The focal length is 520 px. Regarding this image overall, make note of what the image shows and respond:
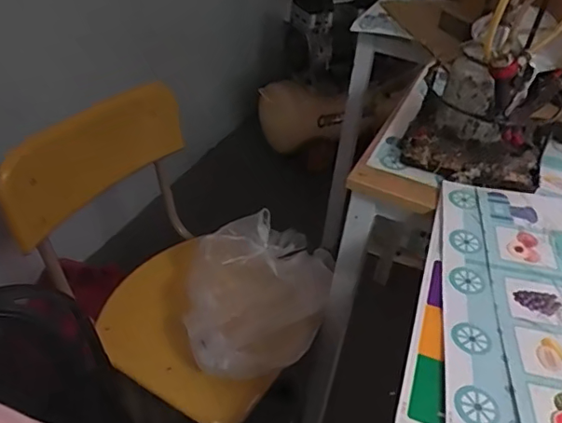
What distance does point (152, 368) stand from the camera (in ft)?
2.815

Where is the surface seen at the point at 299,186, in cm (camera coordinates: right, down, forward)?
(7.6, -10.0, 210.6)

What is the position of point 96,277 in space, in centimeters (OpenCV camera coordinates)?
(-46.9, 16.7, 132.0)

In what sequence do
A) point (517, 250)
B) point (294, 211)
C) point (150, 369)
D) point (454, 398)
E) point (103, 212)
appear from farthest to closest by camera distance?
point (294, 211) → point (103, 212) → point (150, 369) → point (517, 250) → point (454, 398)

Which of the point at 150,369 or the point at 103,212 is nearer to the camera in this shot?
the point at 150,369

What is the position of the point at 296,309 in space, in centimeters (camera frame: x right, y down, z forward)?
(2.8, 17.6, 93.2)

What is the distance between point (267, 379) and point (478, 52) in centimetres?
57.7

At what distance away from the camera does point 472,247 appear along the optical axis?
63.4 cm

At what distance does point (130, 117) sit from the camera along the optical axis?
936 millimetres

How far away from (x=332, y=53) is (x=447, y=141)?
1.086 metres

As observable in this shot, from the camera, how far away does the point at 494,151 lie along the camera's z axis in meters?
0.747

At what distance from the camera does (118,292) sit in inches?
37.61

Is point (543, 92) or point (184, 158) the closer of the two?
point (543, 92)

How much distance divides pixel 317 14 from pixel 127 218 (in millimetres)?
873

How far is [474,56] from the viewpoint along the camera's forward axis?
2.295 feet

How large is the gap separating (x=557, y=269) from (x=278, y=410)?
78.3 centimetres

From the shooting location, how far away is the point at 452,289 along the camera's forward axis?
0.588 metres

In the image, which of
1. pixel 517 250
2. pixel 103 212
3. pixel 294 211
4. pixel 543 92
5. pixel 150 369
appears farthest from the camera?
pixel 294 211

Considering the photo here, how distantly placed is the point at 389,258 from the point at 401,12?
0.708 metres

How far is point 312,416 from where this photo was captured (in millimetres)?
1173

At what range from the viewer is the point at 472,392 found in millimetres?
482

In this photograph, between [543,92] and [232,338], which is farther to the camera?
[232,338]

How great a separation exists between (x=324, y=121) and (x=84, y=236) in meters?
0.875
